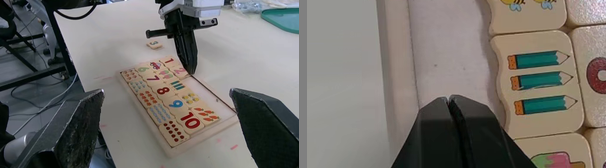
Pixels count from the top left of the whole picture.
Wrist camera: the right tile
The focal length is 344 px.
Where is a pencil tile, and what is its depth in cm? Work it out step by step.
Location: (539, 79)
Edges: (531, 33), (545, 135)
Apparent size = sqrt((545 - 531)**2 + (135 - 33)**2) = 103 px
Physical size ~ 3.5 cm
Depth = focal length * physical size / apparent size = 344 * 3.5 / 103 = 11.7 cm
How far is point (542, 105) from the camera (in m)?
0.12
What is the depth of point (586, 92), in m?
0.12
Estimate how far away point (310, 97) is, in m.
0.12
